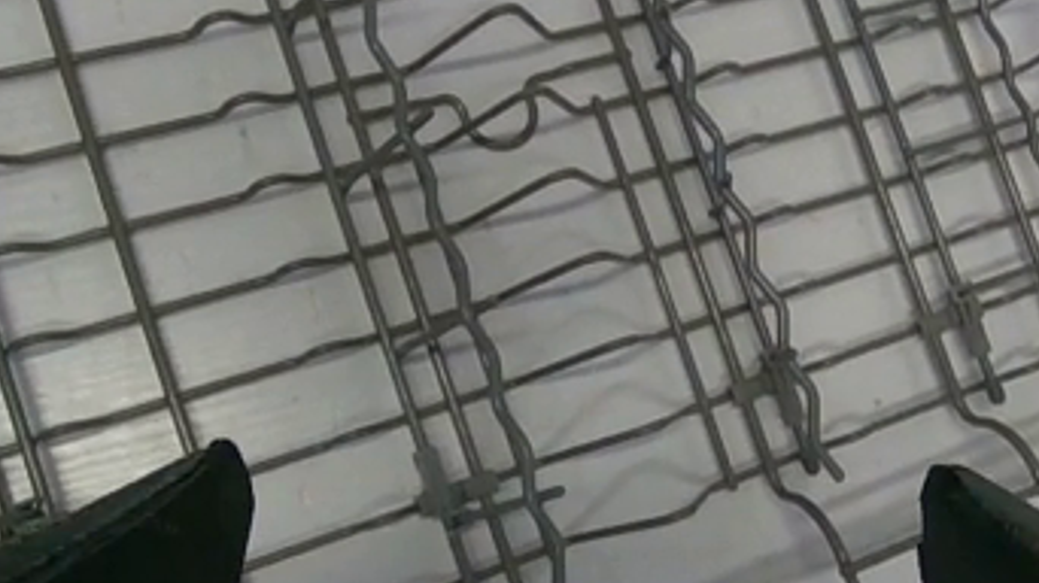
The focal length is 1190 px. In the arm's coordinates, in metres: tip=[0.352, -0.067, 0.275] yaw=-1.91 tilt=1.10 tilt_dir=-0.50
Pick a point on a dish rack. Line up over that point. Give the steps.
Dish rack: at (575, 80)
Where the gripper would land: (372, 537)
Error right in the image ≈ 0.064 m
Error up in the image ≈ 0.168 m
Image right, in the arm's axes = (cos(yaw), sin(yaw)) = (cos(-1.91), sin(-1.91)) = (-0.333, -0.943)
Image up, in the arm's axes = (-sin(yaw), cos(yaw)) = (0.943, -0.333)
Move = error right × image right + error up × image up = 0.064 × (-0.333, -0.943) + 0.168 × (0.943, -0.333) = (0.137, -0.116) m
Goal = tip + move = (0.352, -0.067) + (0.137, -0.116) = (0.489, -0.183) m
Distance to move = √(0.137² + (-0.116)²) = 0.180 m
Lined up already (within 0.02 m)? 0.180 ≥ 0.02, so no
